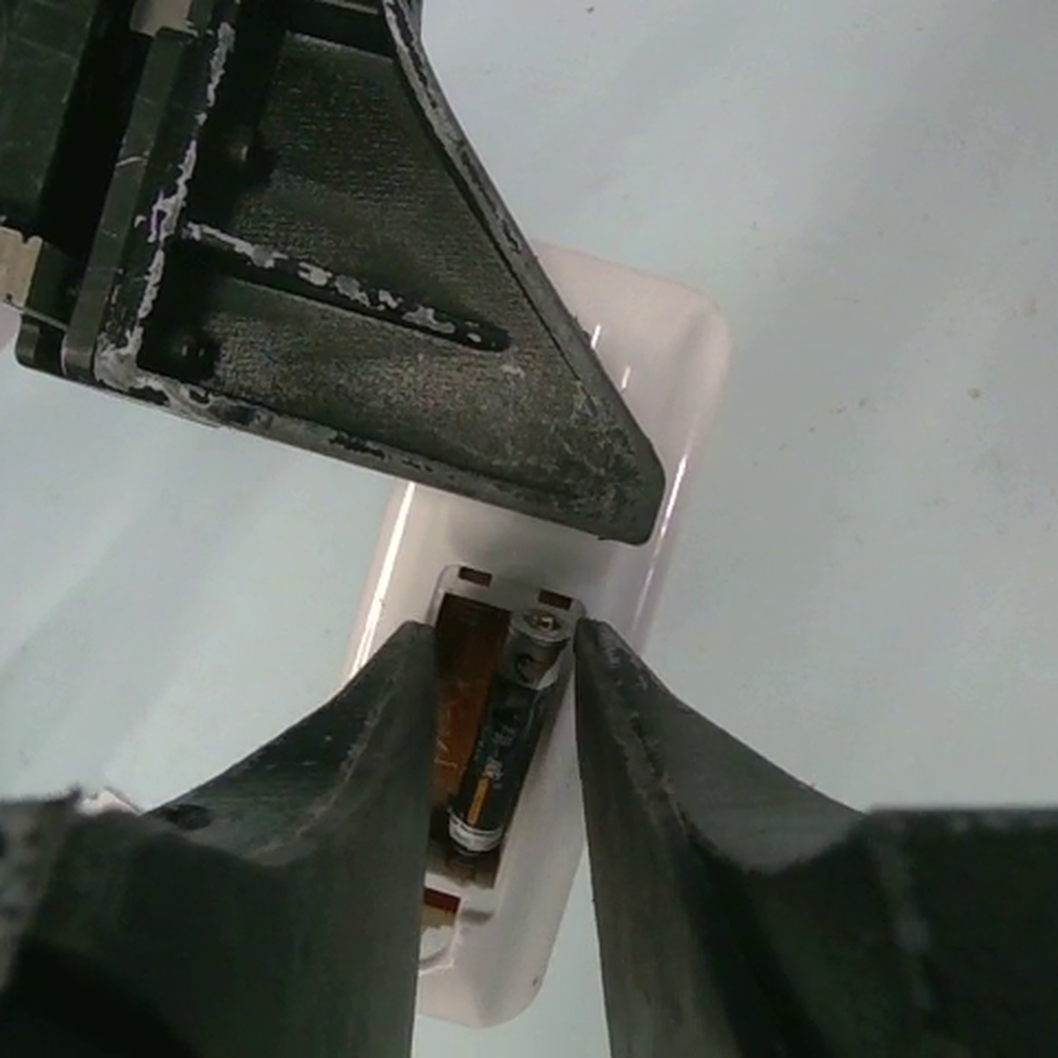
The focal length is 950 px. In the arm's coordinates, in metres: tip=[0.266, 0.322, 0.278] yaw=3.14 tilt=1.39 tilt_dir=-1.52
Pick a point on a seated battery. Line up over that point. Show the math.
Seated battery: at (499, 761)
Going straight down, the gripper lands at: (508, 646)
Error right in the image ≈ -0.005 m
Error up in the image ≈ -0.015 m
Image right, in the arm's axes = (cos(yaw), sin(yaw)) = (cos(3.14), sin(3.14)) = (-1.000, 0.002)
Image up, in the arm's axes = (-sin(yaw), cos(yaw)) = (-0.002, -1.000)
Move = error right × image right + error up × image up = -0.005 × (-1.000, 0.002) + (-0.015) × (-0.002, -1.000) = (0.005, 0.015) m
Goal = tip + move = (0.266, 0.322) + (0.005, 0.015) = (0.271, 0.337) m
Distance to move = √(0.005² + 0.015²) = 0.016 m
Lined up already (within 0.02 m)? 0.016 < 0.02, so yes
